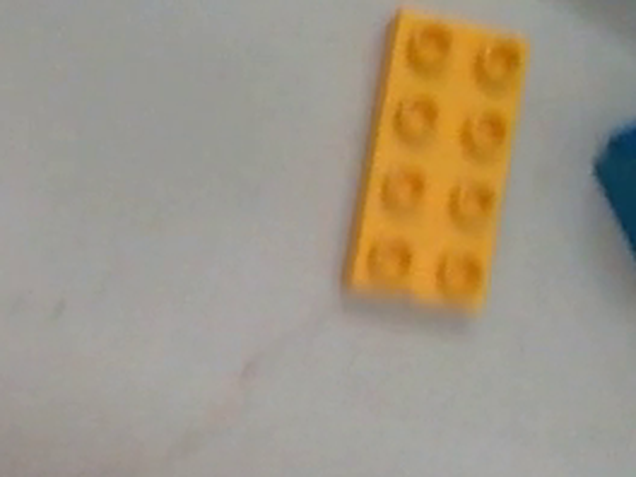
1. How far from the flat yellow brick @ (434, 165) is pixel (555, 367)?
0.06 m
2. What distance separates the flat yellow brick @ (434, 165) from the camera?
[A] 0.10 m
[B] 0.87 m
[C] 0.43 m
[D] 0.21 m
[D] 0.21 m
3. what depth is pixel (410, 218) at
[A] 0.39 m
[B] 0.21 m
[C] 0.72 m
[B] 0.21 m
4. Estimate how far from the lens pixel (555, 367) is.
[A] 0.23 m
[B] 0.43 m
[A] 0.23 m
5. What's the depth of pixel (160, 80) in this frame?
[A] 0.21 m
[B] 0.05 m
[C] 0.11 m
[A] 0.21 m
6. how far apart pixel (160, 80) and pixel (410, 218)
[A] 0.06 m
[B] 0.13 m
[A] 0.06 m
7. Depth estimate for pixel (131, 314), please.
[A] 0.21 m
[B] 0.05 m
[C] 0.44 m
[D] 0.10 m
[A] 0.21 m
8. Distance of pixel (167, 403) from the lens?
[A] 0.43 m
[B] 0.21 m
[B] 0.21 m
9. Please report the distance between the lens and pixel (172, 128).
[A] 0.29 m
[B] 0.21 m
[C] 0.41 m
[B] 0.21 m
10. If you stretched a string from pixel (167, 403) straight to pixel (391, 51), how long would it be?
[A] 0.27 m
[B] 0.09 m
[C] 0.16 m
[B] 0.09 m
